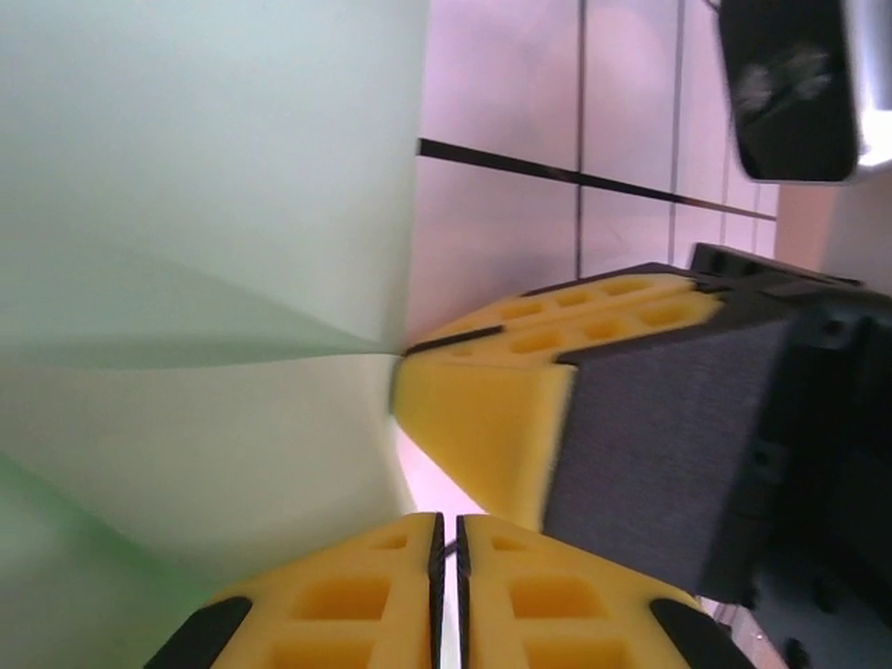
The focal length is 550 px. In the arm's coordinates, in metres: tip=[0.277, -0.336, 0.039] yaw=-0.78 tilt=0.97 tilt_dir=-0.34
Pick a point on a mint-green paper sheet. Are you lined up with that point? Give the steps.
Mint-green paper sheet: at (209, 154)
Where the gripper would land, going straight down: (334, 497)
Offset right in the picture ≈ -0.024 m
Offset up in the picture ≈ 0.063 m
Picture right, in the arm's axes = (cos(yaw), sin(yaw)) = (cos(-0.78), sin(-0.78)) = (0.711, -0.703)
Picture up, in the arm's axes = (-sin(yaw), cos(yaw)) = (0.703, 0.711)
Move = offset right * picture right + offset up * picture up = -0.024 * (0.711, -0.703) + 0.063 * (0.703, 0.711) = (0.027, 0.062) m
New position = tip + move = (0.277, -0.336) + (0.027, 0.062) = (0.304, -0.274) m
Distance to move = sqrt(0.027^2 + 0.062^2) = 0.068 m
Lined up (within 0.02 m)? 0.068 >= 0.02, so no
